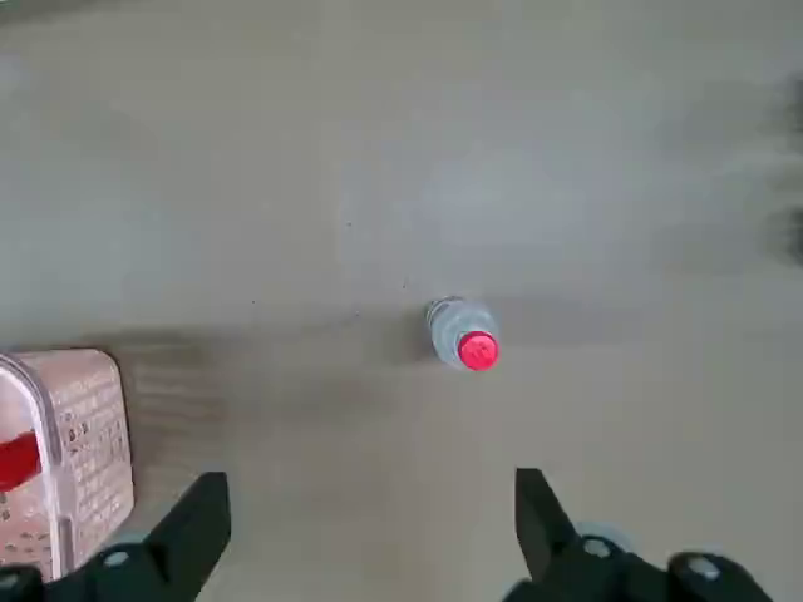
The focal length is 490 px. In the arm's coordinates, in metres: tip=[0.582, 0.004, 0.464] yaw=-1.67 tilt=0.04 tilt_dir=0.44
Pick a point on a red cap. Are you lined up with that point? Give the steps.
Red cap: pixel (478, 348)
Where the gripper would land: (405, 318)
Error right in the image ≈ 0.062 m
Error up in the image ≈ 0.000 m
Image right, in the arm's axes = (cos(yaw), sin(yaw)) = (cos(-1.67), sin(-1.67)) = (-0.099, -0.995)
Image up, in the arm's axes = (-sin(yaw), cos(yaw)) = (0.995, -0.099)
Move = error right × image right + error up × image up = 0.062 × (-0.099, -0.995) + 0.000 × (0.995, -0.099) = (-0.006, -0.062) m
Target = tip + move = (0.582, 0.004) + (-0.006, -0.062) = (0.576, -0.058) m
Length of the move = √((-0.006)² + (-0.062)²) = 0.062 m
Lined up (within 0.02 m)? 0.062 ≥ 0.02, so no
